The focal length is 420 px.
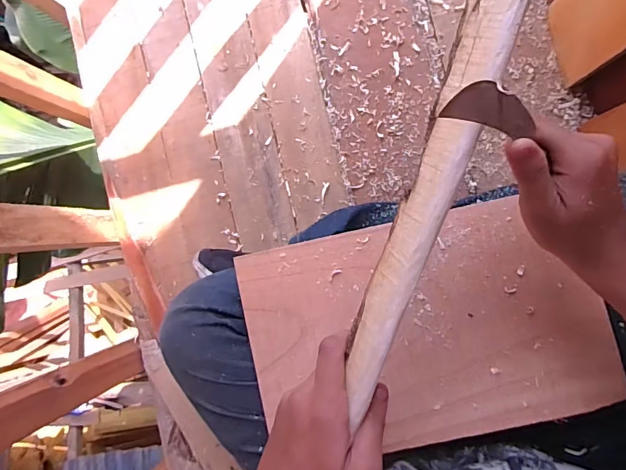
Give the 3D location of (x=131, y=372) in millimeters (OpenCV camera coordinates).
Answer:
(-267, 200, 650)

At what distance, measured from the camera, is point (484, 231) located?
39.9 cm

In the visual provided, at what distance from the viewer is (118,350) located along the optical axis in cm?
64.6

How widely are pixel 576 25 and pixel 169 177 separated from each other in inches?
24.02

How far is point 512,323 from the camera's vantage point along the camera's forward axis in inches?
15.53

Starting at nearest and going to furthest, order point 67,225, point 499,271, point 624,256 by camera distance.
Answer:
point 624,256 → point 499,271 → point 67,225

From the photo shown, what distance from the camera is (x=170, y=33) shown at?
26.18 inches

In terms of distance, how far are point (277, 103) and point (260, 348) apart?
0.39 m

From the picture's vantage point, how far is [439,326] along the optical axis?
40.1cm

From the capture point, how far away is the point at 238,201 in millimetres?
662

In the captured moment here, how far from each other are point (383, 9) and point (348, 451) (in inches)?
23.06

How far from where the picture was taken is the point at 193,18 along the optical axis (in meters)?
0.66

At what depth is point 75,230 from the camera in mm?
602

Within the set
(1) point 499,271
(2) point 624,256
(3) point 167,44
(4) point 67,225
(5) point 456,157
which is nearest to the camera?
(5) point 456,157

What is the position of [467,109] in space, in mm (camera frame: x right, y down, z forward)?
(77, -62, 204)

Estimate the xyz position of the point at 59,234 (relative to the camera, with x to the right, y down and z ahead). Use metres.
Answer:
(-0.336, -0.002, 0.576)

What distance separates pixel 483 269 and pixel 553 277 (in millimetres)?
62

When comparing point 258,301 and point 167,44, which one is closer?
point 258,301

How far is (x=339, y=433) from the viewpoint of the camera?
0.932 feet

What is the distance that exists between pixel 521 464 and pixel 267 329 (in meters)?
0.26

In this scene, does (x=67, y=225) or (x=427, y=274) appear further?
(x=67, y=225)

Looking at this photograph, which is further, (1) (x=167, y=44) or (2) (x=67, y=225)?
(1) (x=167, y=44)

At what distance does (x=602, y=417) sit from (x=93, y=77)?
2.700 ft
